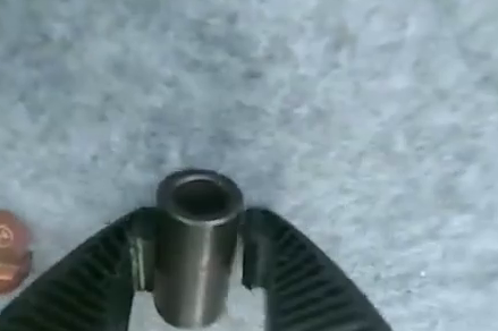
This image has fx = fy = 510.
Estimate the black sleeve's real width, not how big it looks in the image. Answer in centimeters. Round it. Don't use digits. Two centimetres
